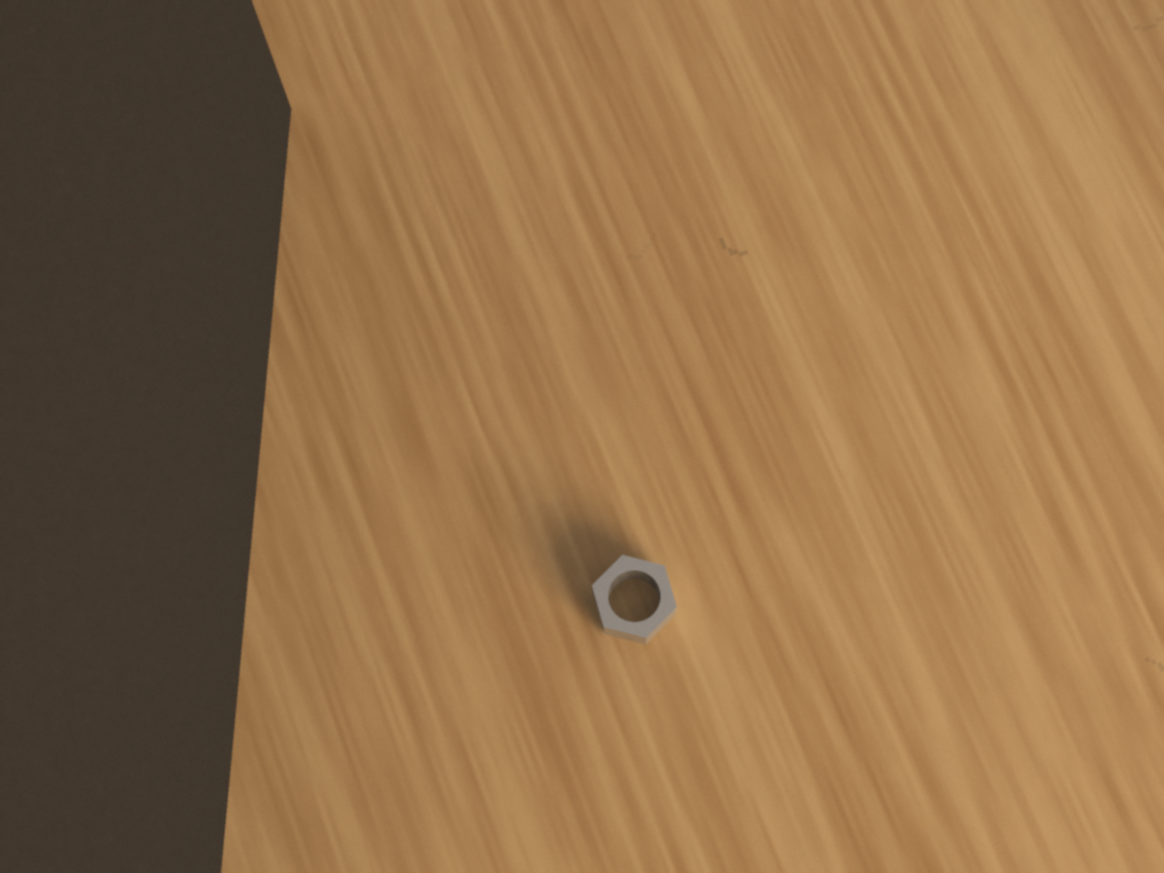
Q1. Quick check: the nut located at [633, 571] wider than 0.03 m? Reply YES or NO.
A1. NO

Q2. Can you tell how far the nut located at [633, 571] is from the camera in m? Round it.
A2. 0.33

